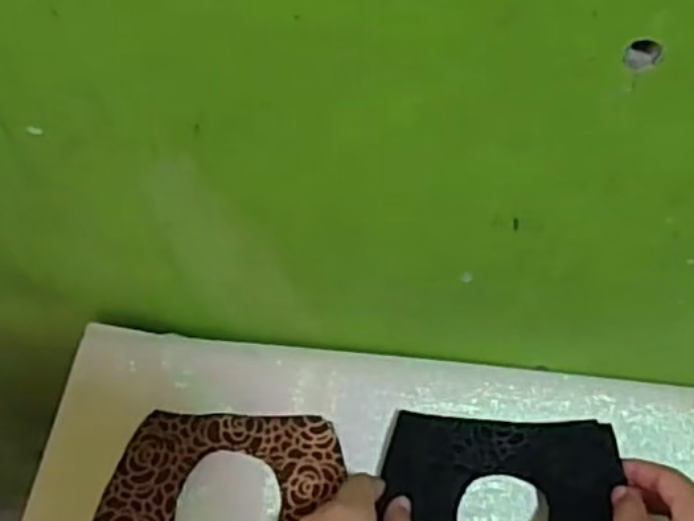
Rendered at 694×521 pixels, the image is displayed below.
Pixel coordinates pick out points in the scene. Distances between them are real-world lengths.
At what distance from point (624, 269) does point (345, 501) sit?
0.613 ft

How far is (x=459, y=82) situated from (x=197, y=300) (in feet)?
0.920

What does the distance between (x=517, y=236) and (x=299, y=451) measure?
0.204 metres

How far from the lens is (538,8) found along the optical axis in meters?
0.275

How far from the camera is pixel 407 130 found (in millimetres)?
346

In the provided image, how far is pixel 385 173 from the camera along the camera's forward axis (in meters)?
0.378

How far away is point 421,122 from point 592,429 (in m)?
0.244

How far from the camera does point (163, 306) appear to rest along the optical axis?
0.550 meters

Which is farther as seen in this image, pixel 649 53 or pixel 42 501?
pixel 42 501

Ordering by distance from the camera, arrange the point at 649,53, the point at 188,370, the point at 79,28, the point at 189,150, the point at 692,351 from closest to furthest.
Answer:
1. the point at 649,53
2. the point at 79,28
3. the point at 189,150
4. the point at 692,351
5. the point at 188,370

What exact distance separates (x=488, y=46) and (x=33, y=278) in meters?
0.359

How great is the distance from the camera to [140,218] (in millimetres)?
456

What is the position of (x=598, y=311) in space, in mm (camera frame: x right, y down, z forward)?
(143, 29, 466)

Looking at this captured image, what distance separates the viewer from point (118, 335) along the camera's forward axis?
555 mm

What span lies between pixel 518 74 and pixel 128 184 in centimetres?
21.3

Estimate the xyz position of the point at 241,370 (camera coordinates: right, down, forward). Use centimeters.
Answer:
(-6.8, 7.1, 53.8)

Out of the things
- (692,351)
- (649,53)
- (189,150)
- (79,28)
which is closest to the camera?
(649,53)

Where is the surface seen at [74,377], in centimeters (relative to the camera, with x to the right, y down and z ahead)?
(-17.4, 7.4, 53.4)

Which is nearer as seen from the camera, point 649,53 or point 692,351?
point 649,53

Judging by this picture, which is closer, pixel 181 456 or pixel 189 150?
pixel 189 150

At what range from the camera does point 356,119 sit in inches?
13.65

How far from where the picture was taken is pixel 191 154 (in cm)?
38.5

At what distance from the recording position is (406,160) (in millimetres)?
365
